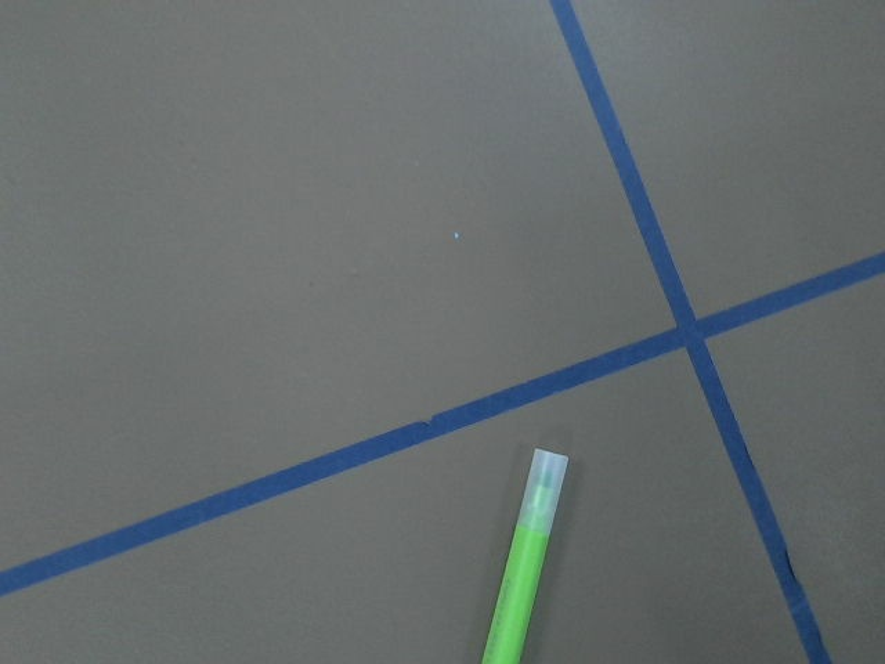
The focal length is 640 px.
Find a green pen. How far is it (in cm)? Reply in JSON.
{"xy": [517, 591], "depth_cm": 25.4}
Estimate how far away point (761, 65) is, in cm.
28.0
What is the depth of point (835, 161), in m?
0.279
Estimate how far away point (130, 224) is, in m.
0.261
